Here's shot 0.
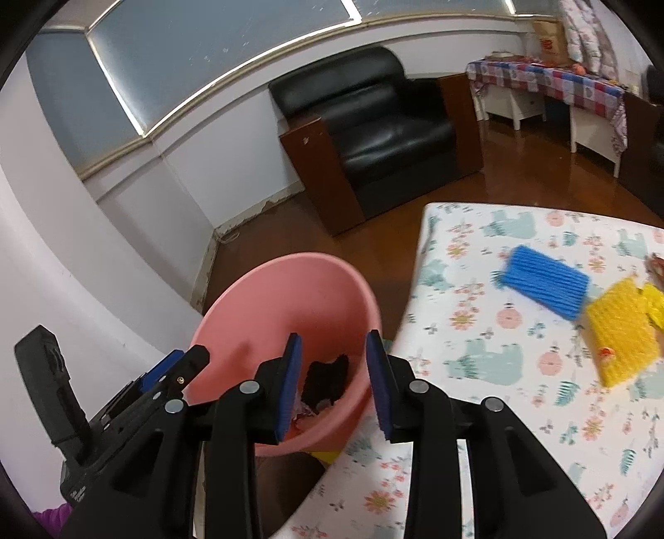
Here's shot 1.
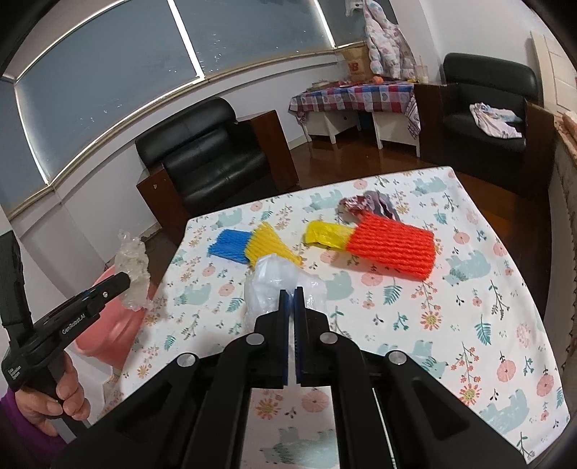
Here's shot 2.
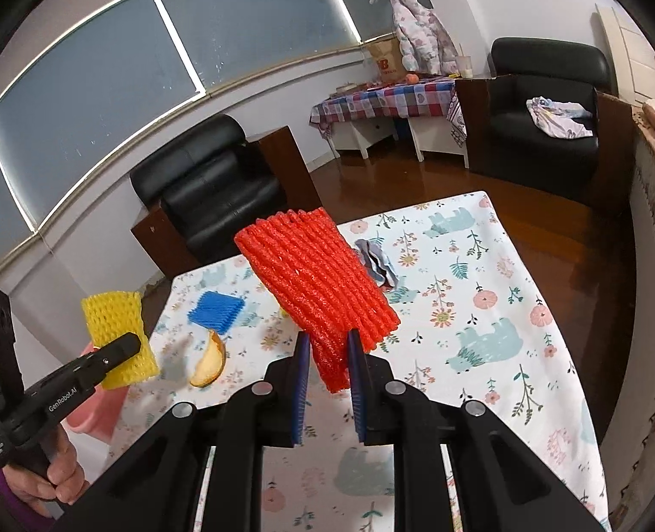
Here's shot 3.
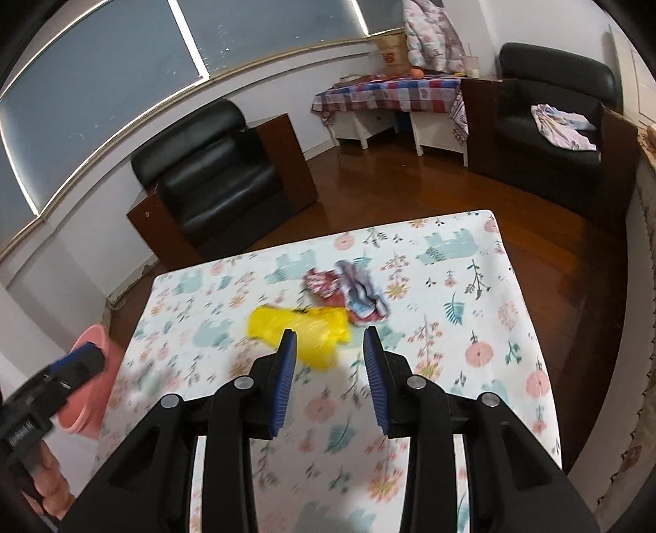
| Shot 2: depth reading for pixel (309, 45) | 1656 mm |
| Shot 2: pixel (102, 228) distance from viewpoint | 1327 mm |
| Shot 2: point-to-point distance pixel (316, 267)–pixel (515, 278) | 189 mm |
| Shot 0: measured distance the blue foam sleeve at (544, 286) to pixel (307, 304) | 283 mm |
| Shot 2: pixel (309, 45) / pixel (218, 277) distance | 2283 mm |
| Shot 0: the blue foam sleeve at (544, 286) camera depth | 172 mm |
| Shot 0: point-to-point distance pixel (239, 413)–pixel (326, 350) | 357 mm |
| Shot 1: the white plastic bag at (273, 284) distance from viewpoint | 130 mm |
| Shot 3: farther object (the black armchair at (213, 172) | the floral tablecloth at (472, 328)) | the black armchair |
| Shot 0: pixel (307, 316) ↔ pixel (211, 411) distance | 287 mm |
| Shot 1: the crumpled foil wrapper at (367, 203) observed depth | 267 mm |
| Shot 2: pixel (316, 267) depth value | 127 mm |
